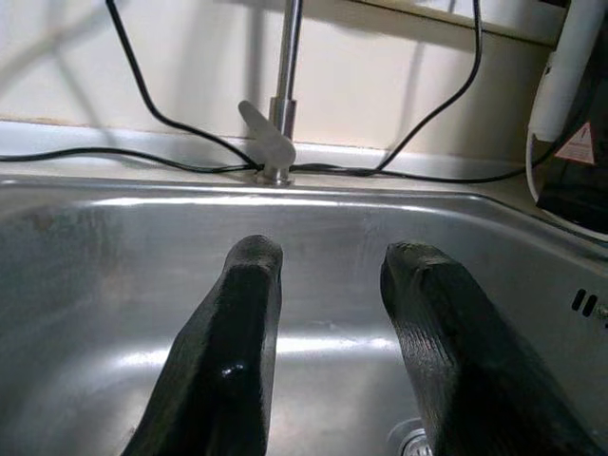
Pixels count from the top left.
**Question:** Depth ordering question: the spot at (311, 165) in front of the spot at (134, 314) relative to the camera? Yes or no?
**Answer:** no

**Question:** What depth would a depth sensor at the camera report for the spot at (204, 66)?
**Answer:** 0.404m

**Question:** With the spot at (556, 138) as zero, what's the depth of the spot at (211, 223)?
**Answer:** -0.093m

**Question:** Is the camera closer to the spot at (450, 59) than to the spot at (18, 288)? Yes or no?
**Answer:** no

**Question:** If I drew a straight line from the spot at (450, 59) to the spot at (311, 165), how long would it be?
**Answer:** 0.231m

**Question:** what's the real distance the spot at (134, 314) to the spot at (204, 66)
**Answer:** 0.262m

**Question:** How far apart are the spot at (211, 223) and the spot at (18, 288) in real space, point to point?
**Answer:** 0.151m

